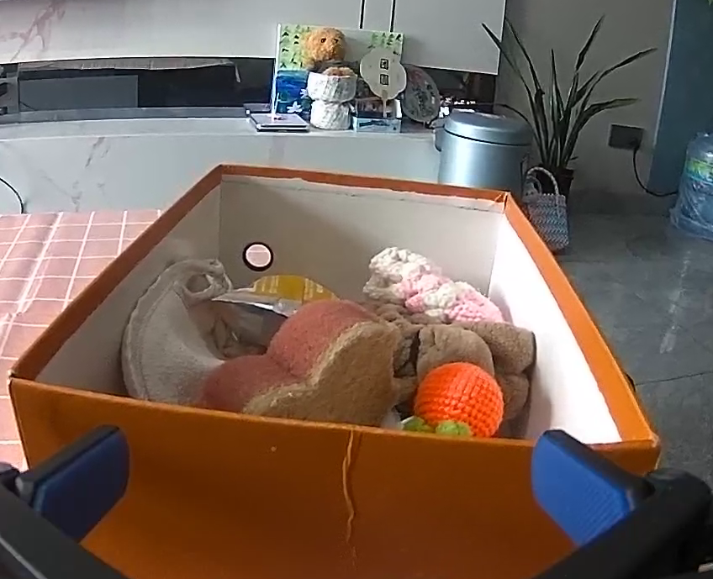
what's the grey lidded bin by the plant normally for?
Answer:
Holding trash
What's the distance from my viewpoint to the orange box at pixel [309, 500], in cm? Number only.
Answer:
18.7
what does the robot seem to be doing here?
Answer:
It seems to be picking up or moving a box full of soft toys.
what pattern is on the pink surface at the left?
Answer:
A grid of pale lines
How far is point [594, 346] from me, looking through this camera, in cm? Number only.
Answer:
24.9
